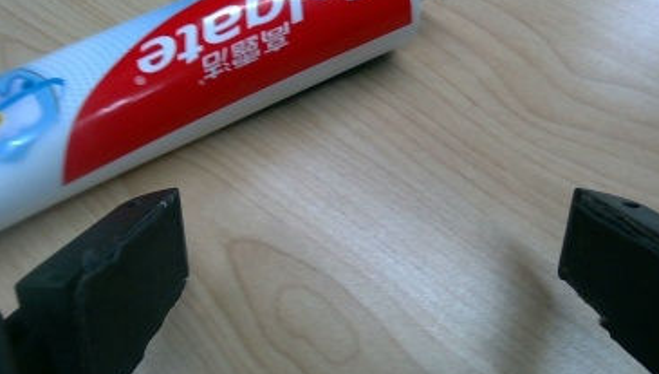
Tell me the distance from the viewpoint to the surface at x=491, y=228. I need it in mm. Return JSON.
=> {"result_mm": 112}
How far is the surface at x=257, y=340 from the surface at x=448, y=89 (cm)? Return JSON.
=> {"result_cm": 10.0}
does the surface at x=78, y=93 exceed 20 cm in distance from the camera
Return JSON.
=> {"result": false}
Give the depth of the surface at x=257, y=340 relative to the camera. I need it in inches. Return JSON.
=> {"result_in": 4.0}
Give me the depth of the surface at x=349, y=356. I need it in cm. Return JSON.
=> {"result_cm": 10.0}
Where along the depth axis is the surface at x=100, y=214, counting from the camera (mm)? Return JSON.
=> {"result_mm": 118}
